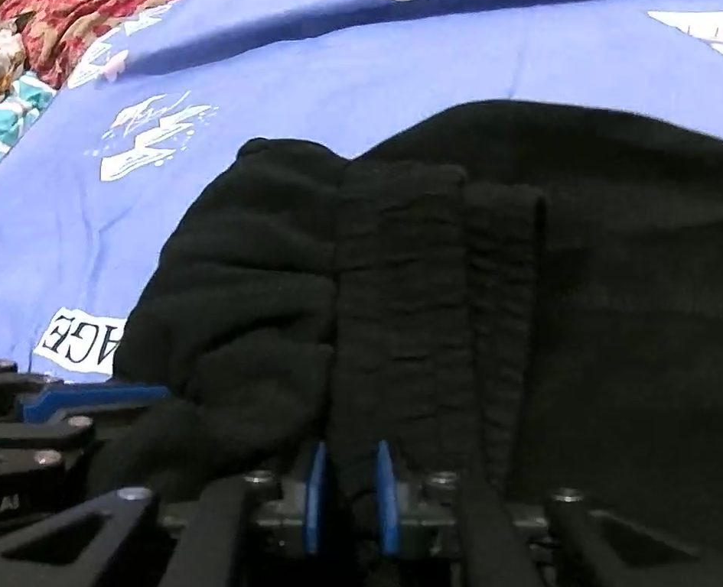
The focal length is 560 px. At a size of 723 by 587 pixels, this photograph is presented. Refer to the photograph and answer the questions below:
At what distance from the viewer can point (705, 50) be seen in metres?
0.310

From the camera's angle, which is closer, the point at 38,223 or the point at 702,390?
the point at 702,390

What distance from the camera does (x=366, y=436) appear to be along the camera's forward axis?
0.149 meters

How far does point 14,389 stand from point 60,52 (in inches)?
35.70

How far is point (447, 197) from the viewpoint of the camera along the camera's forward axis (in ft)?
0.614

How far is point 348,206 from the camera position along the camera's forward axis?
20.1 cm

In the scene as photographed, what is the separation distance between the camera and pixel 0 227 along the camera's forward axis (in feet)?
1.593

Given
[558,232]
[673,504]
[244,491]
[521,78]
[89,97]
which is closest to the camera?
[244,491]

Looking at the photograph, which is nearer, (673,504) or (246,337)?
(673,504)

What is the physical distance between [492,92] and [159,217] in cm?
23.3

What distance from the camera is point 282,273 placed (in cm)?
20.1

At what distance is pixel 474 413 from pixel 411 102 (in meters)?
0.278

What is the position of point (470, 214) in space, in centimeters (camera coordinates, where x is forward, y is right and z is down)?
(18.2, 3.5, -2.6)

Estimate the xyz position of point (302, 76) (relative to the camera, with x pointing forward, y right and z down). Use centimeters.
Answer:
(49.4, -5.3, -19.8)

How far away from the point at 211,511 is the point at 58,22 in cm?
106.9

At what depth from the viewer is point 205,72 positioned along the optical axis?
0.630 metres

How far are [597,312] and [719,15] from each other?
36.2cm

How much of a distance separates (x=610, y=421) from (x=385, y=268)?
8.4 centimetres

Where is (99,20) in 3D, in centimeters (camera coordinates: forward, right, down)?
(86.3, -46.5, -49.6)

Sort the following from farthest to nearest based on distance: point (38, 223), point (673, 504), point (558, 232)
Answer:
point (38, 223) → point (558, 232) → point (673, 504)

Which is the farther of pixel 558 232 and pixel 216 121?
pixel 216 121

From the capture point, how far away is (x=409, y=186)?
195 mm

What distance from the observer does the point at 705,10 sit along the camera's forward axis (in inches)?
14.26
